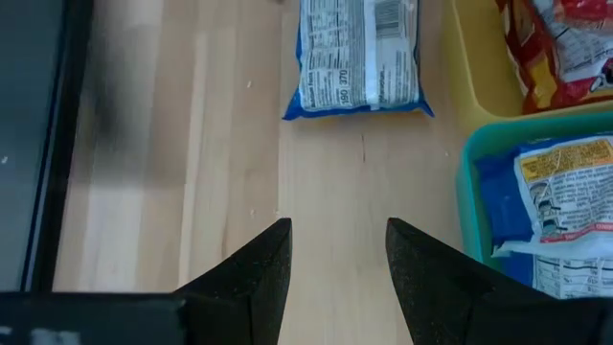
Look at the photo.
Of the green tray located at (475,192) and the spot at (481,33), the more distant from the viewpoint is the spot at (481,33).
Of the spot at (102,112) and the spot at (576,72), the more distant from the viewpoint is the spot at (102,112).
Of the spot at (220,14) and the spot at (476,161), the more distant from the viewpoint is the spot at (220,14).
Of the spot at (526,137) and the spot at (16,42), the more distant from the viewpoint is the spot at (16,42).
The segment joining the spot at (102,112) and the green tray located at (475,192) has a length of 14.7 inches.
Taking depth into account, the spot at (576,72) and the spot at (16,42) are 22.1 inches apart.
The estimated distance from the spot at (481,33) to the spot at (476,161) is 4.4 inches.
